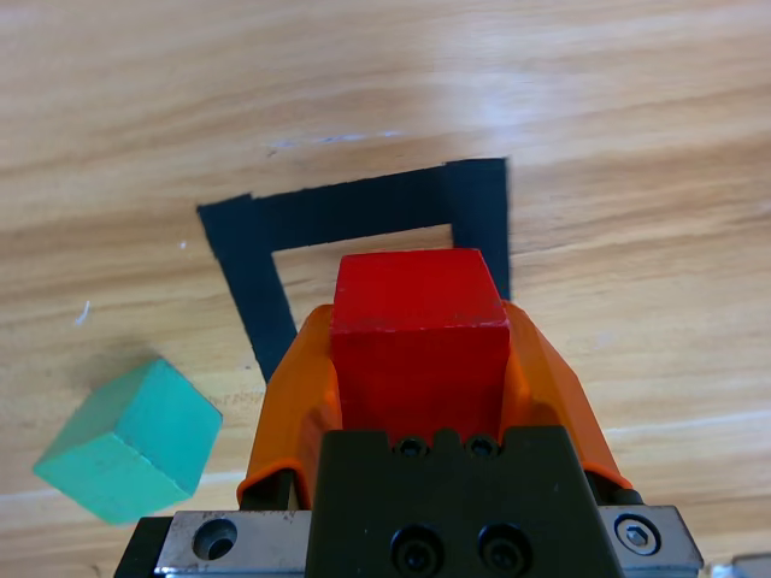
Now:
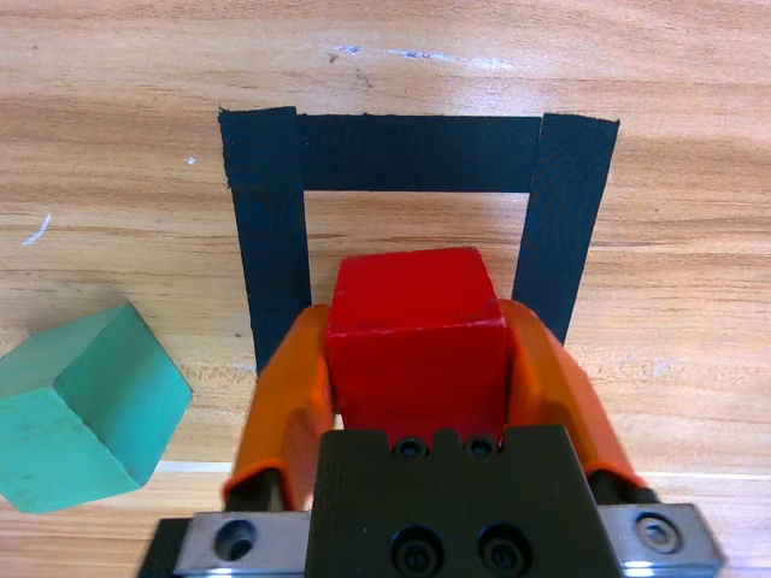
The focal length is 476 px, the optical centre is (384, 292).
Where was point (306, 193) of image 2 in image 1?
[274, 253]
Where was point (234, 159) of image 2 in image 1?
[214, 238]
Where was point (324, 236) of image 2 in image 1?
[296, 283]
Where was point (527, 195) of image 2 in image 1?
[449, 225]
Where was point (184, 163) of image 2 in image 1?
[178, 247]
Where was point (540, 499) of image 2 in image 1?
on the gripper
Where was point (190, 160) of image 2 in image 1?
[182, 245]
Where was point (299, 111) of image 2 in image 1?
[254, 195]
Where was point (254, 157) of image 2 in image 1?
[229, 234]
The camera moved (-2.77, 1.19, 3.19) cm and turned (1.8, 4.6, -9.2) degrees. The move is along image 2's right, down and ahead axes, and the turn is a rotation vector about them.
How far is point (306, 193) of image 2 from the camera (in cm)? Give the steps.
Match in image 1: (274, 253)
Lens distortion: small
Without the rotation = (274, 253) rotated by (-1.8, -4.6, 9.2) degrees = (240, 247)
Shift in x = 240 − 306 = -66 px
Pixels from centre = 240 − 384 = -144 px
Depth = (focal length × move right − pixels from centre × move ahead) ÷ shift = (476 × (-2.77) − (-144) × 3.19) ÷ (-66) = (-1318.52 − (-459.36)) ÷ (-66) = -859.16 ÷ (-66) = 13.0 cm
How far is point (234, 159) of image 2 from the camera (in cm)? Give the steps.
Match in image 1: (214, 238)
Lens distortion: small
Without the rotation = (214, 238) rotated by (-1.8, -4.6, 9.2) degrees = (181, 221)
Shift in y = 221 − 159 = 62 px
Pixels from centre = 221 − 292 = -71 px
Depth = (focal length × move down − pixels from centre × move ahead) ÷ shift = (476 × 1.19 − (-71) × 3.19) ÷ 62 = (566.44 − (-226.49)) ÷ 62 = 792.93 ÷ 62 = 12.8 cm
